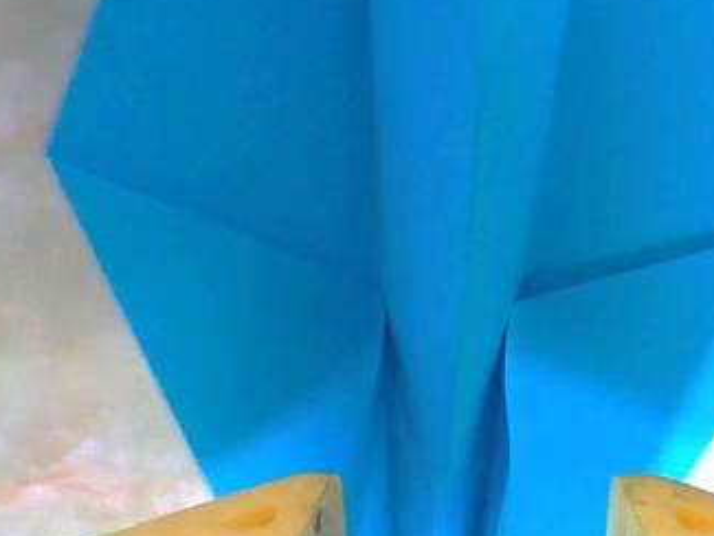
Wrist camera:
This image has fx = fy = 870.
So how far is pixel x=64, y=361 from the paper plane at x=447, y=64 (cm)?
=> 8.1 cm
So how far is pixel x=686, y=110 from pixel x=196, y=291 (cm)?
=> 7.8 cm
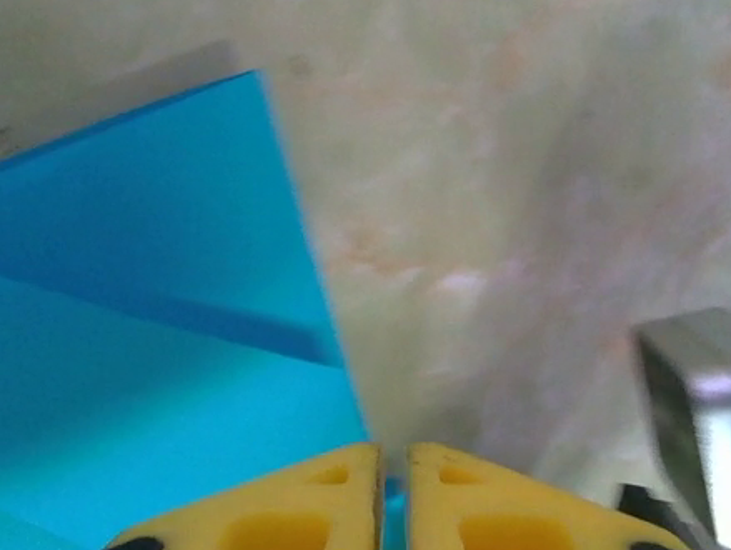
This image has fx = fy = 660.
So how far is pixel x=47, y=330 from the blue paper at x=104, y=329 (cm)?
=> 0.8 cm
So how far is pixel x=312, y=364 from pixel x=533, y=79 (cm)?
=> 9.9 cm
